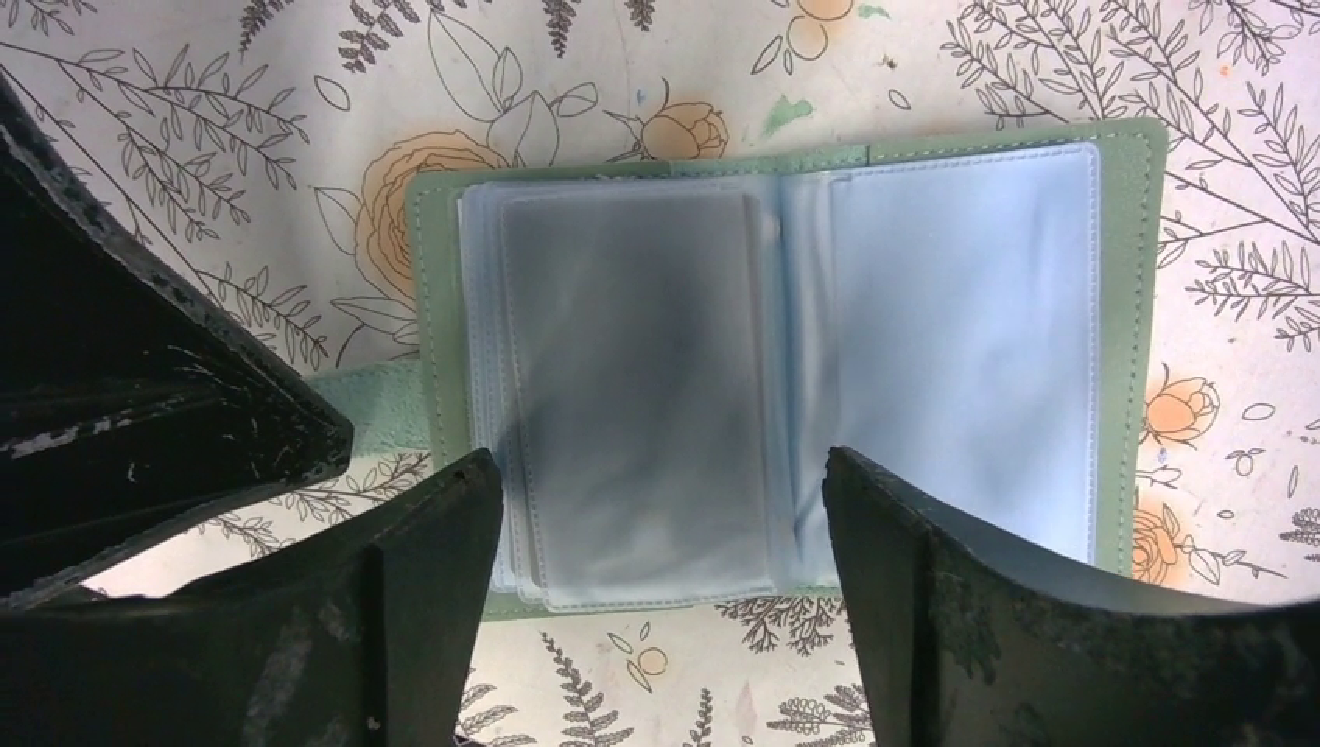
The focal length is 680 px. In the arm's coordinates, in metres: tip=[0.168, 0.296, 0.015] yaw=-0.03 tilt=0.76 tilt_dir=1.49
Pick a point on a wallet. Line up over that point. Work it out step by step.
Wallet: pixel (699, 319)
Spot straight below the gripper: (662, 461)
Offset right in the image ≈ 0.008 m
Offset up in the image ≈ 0.031 m
Image right, in the arm's axes = (cos(yaw), sin(yaw)) = (cos(-0.03), sin(-0.03)) = (1.000, -0.030)
Image up, in the arm's axes = (-sin(yaw), cos(yaw)) = (0.030, 1.000)
Move = offset right × image right + offset up × image up = 0.008 × (1.000, -0.030) + 0.031 × (0.030, 1.000) = (0.009, 0.031) m
New position = tip + move = (0.168, 0.296) + (0.009, 0.031) = (0.177, 0.327) m
Length of the move = √(0.009² + 0.031²) = 0.032 m
Lined up before the move (within 0.02 m)? 0.032 ≥ 0.02, so no
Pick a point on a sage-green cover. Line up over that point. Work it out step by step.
Sage-green cover: pixel (1129, 140)
Spot straight below the gripper: (662, 461)
Offset right in the image ≈ 0.110 m
Offset up in the image ≈ 0.072 m
Image right, in the arm's axes = (cos(yaw), sin(yaw)) = (cos(-0.03), sin(-0.03)) = (1.000, -0.030)
Image up, in the arm's axes = (-sin(yaw), cos(yaw)) = (0.030, 1.000)
Move = offset right × image right + offset up × image up = 0.110 × (1.000, -0.030) + 0.072 × (0.030, 1.000) = (0.112, 0.069) m
New position = tip + move = (0.168, 0.296) + (0.112, 0.069) = (0.280, 0.365) m
Length of the move = √(0.112² + 0.069²) = 0.132 m
Lined up before the move (within 0.02 m)? 0.132 ≥ 0.02, so no
